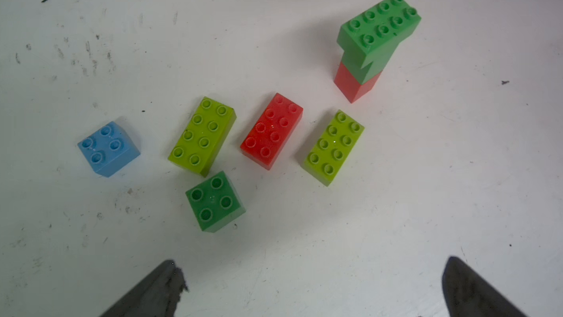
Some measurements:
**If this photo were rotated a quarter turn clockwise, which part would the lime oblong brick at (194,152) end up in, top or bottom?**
top

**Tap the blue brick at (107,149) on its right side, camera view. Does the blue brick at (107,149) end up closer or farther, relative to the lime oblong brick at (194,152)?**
farther

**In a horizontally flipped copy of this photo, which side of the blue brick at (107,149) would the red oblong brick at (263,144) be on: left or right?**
left

